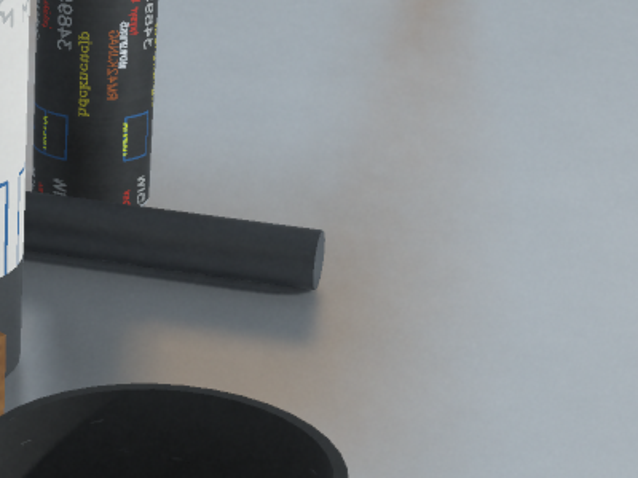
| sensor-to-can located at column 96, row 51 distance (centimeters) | 77.5 |
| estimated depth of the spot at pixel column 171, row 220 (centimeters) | 74.2 |
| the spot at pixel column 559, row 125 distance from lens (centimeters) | 100.5 |
